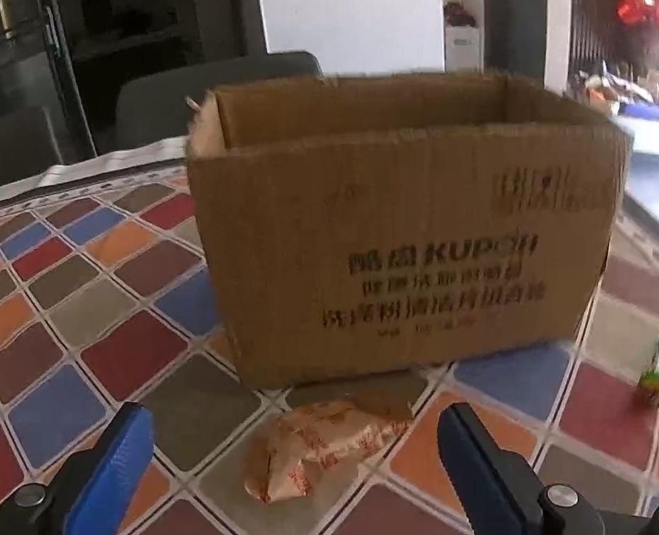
1. Does the crumpled orange-tan snack packet located at 322,449 appear closer to the camera than the small green-wrapped lollipop located at 653,376 in this picture? Reply YES or NO.
YES.
2. distance camera the surface at 584,481
7.4 inches.
3. Nearer to camera: the surface at 440,492, or the surface at 431,89?
The surface at 440,492.
4. What's the depth of the surface at 69,118 in this frame?
52.7 inches.
5. the surface at 74,514 or the surface at 428,150 nearer to camera
The surface at 74,514.
6. The surface at 316,42 — depth?
49.5 inches.
